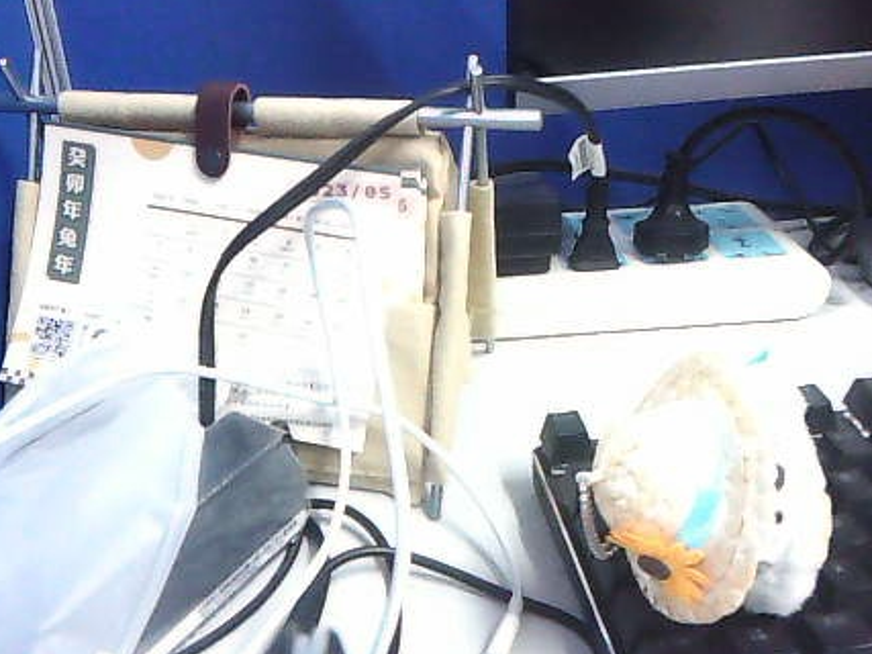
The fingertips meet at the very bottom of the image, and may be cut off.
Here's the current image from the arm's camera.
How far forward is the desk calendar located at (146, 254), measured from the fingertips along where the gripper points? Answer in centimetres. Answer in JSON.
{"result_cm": 28.1}

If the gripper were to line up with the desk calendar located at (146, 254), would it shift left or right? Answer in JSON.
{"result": "left"}

